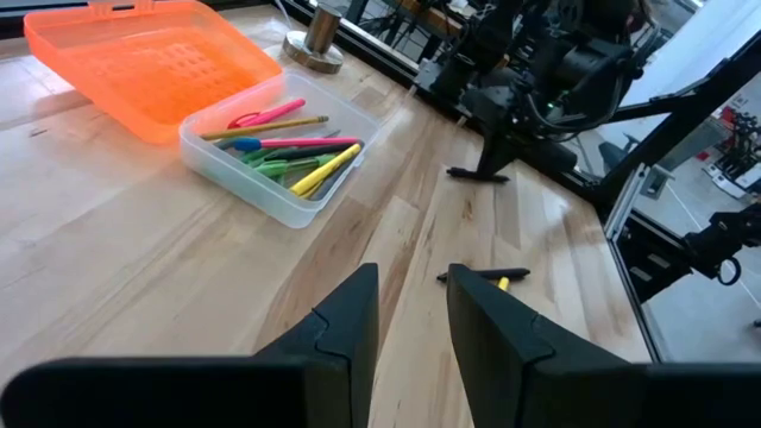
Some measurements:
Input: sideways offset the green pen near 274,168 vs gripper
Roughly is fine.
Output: 11 cm to the left
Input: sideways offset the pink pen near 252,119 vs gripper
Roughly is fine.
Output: 14 cm to the left
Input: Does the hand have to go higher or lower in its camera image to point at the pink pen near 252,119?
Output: up
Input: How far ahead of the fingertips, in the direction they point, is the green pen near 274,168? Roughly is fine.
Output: 24 cm
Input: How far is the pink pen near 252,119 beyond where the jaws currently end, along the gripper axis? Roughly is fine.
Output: 31 cm
